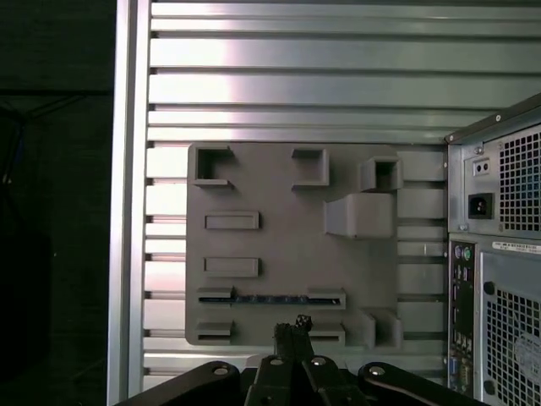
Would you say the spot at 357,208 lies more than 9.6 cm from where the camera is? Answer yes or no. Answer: Yes.
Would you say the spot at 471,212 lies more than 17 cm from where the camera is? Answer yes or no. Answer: Yes.
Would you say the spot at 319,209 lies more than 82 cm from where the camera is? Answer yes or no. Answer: No.
